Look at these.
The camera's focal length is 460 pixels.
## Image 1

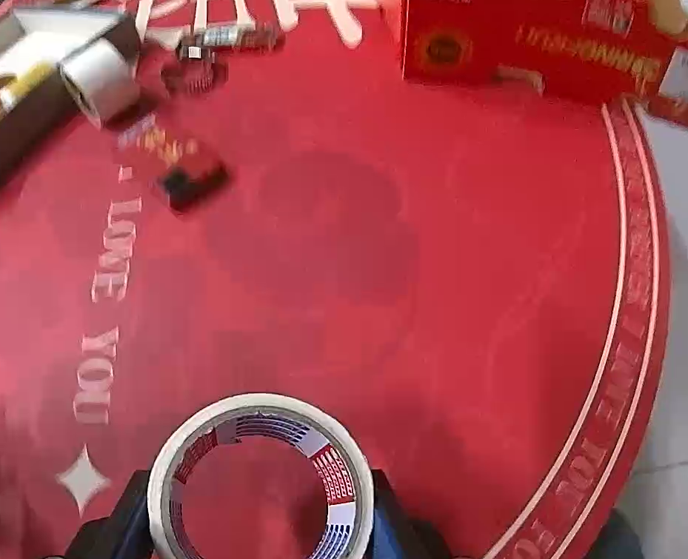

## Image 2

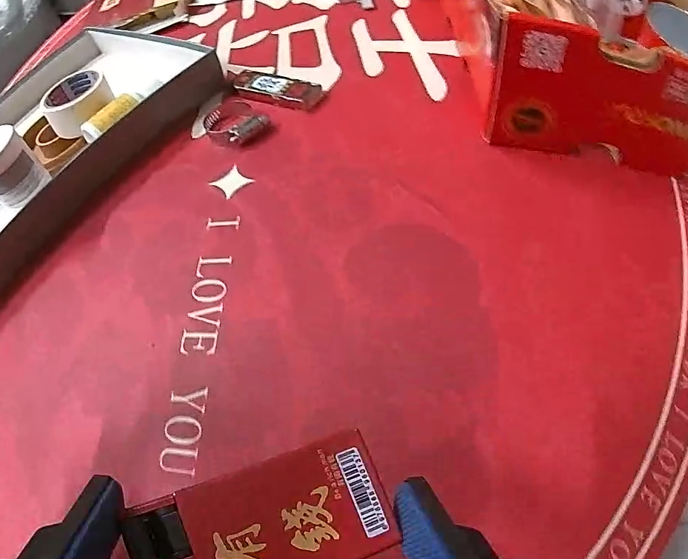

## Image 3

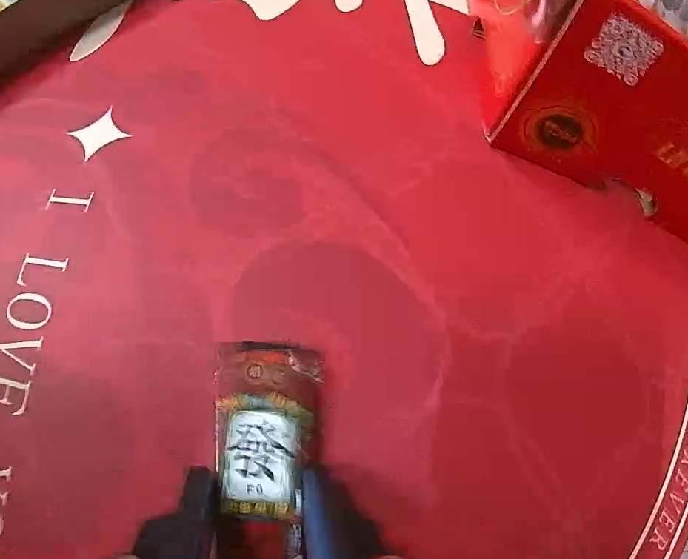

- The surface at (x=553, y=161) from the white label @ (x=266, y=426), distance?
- It's about 15.8 centimeters.
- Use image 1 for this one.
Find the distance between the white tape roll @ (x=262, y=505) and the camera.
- About 14.6 centimeters from the camera.
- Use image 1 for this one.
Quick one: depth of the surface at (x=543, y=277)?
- Around 19.5 centimeters.
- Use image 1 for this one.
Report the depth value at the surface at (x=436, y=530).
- It's about 8.5 centimeters away.
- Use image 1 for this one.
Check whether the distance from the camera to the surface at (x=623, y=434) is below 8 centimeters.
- no
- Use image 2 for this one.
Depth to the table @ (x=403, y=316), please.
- The depth is 20.8 centimeters.
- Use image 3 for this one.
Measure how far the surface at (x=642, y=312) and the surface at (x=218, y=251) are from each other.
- Roughly 17.4 centimeters in a straight line.
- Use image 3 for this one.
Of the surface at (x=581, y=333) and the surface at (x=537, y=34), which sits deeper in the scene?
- The surface at (x=581, y=333) is deeper.
